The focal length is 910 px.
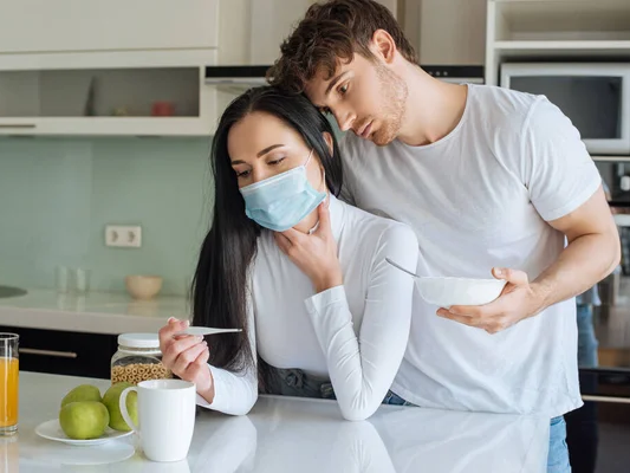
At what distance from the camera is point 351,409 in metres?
1.51

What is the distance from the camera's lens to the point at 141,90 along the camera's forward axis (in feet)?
10.3

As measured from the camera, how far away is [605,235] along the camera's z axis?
165cm

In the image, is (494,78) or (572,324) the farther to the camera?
(494,78)

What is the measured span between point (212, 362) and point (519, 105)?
0.73 m

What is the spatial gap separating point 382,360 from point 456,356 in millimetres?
218

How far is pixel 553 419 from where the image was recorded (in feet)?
5.64

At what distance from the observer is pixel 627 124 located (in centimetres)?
267

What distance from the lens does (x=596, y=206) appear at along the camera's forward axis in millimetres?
1658

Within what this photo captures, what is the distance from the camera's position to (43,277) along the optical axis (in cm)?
368

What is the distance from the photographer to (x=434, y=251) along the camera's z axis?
5.59 ft

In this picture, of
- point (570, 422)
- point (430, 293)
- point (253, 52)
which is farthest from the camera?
point (253, 52)

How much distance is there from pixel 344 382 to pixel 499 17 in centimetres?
164

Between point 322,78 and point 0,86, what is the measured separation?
6.74 feet

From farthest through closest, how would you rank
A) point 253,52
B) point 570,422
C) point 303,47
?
point 253,52 → point 570,422 → point 303,47

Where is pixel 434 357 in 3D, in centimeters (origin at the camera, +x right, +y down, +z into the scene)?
(22, 23, 170)

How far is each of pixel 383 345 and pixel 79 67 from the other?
2010 millimetres

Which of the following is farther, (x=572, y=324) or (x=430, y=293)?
(x=572, y=324)

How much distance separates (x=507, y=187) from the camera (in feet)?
5.44

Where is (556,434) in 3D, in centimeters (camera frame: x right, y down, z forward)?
(45, 37, 170)

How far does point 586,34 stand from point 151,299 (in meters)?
1.79

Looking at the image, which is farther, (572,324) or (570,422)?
(570,422)

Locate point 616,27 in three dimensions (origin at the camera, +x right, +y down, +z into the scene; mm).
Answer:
(972, -673, 2935)
